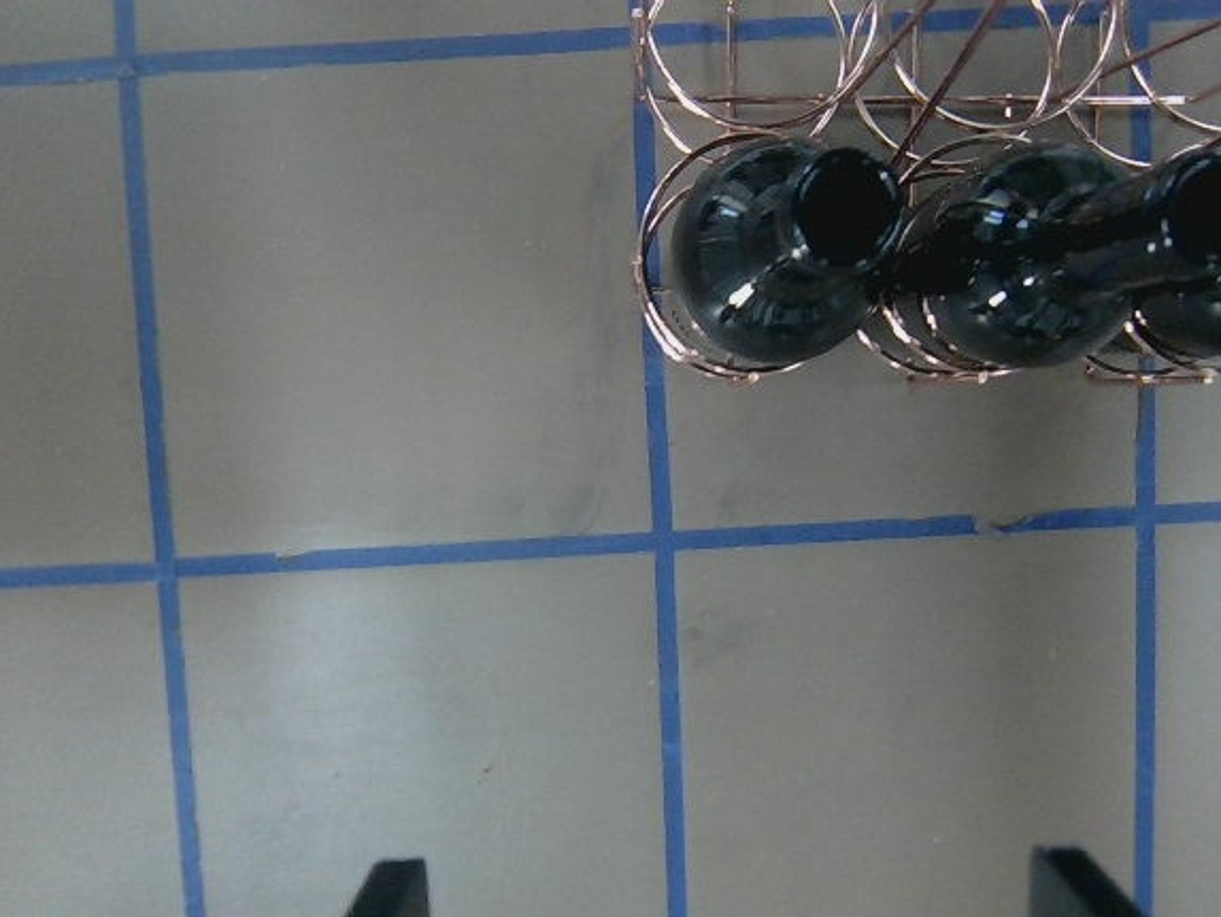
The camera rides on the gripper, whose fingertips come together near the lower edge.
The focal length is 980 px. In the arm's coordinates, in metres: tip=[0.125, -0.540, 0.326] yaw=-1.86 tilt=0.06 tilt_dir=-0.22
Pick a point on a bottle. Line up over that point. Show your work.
Bottle: at (788, 228)
Where the gripper would land: (679, 604)
Error right in the picture ≈ 0.022 m
Error up in the picture ≈ 0.120 m
Picture right, in the arm's axes = (cos(yaw), sin(yaw)) = (cos(-1.86), sin(-1.86)) = (-0.285, -0.958)
Picture up, in the arm's axes = (-sin(yaw), cos(yaw)) = (0.958, -0.285)
Move = error right × picture right + error up × picture up = 0.022 × (-0.285, -0.958) + 0.120 × (0.958, -0.285) = (0.109, -0.055) m
Goal = tip + move = (0.125, -0.540) + (0.109, -0.055) = (0.234, -0.595) m
Length of the move = √(0.109² + (-0.055)²) = 0.122 m
Already lined up (within 0.02 m)? 0.122 ≥ 0.02, so no
